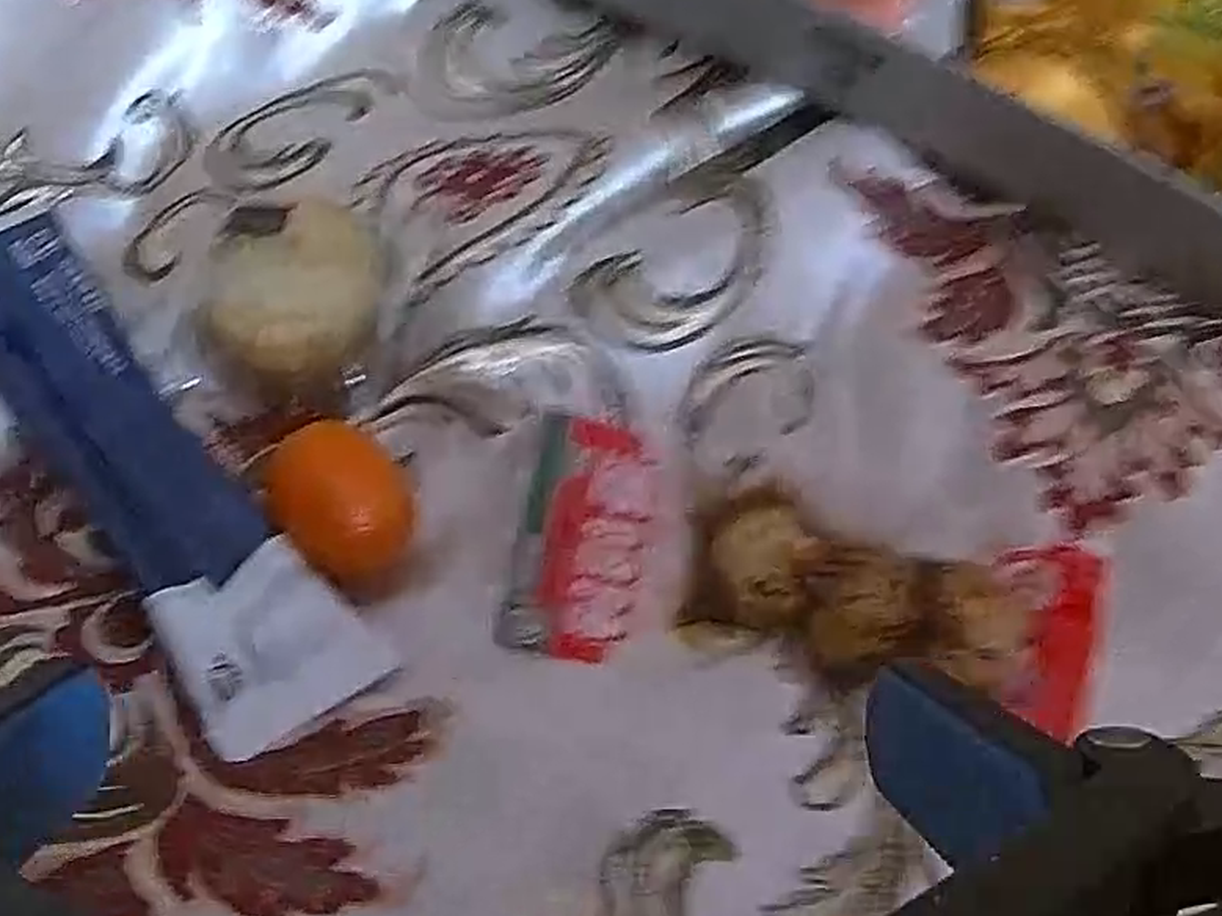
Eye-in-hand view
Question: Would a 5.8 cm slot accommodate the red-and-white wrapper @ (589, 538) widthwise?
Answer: Yes.

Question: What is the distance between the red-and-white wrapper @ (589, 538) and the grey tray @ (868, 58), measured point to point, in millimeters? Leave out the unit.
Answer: 156

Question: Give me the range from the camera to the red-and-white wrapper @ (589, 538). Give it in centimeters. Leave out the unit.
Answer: 27.6

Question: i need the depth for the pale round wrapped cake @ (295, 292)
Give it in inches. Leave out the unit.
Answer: 11.3

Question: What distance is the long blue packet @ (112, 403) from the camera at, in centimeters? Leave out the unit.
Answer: 27.4

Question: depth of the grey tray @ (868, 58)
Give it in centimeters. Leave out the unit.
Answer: 30.8

